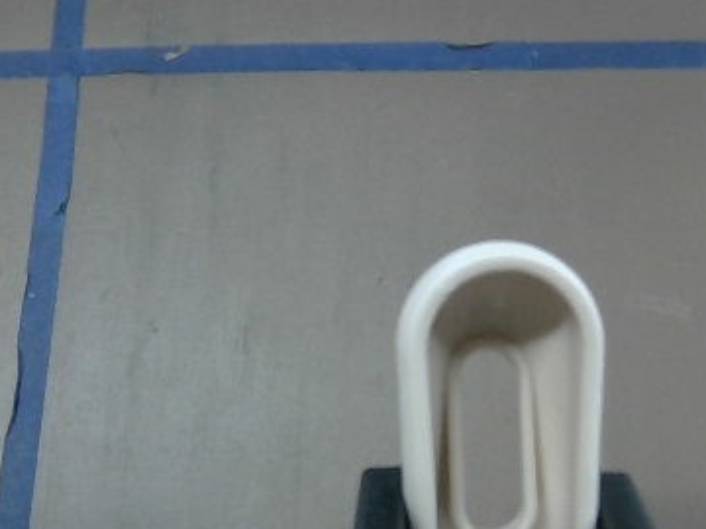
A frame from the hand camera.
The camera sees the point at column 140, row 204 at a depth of 28.2 centimetres.
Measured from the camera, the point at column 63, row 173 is 28.8 centimetres away.
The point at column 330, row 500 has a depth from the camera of 24.5 centimetres.
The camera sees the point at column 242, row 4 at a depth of 30.2 centimetres.
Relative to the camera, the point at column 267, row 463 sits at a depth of 25.0 centimetres.
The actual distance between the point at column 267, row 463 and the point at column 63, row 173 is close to 11.1 centimetres.
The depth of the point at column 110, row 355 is 26.6 centimetres.
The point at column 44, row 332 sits 27.1 centimetres from the camera.
